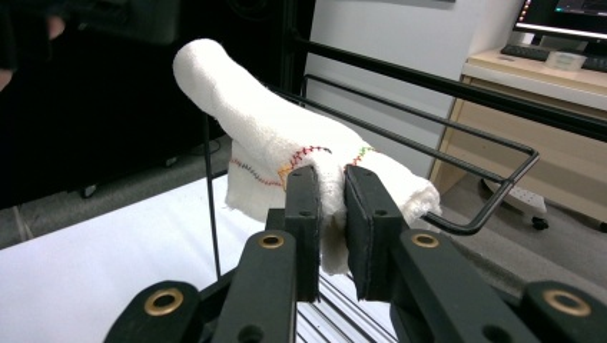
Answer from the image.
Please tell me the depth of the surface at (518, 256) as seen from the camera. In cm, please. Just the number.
132.3
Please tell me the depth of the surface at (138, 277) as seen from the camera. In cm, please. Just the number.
39.3
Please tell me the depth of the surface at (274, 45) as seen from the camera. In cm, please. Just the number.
140.6
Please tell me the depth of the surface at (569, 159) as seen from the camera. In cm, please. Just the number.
105.8
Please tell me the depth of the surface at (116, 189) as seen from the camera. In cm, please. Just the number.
156.3
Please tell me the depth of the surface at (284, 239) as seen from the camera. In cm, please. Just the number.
6.9
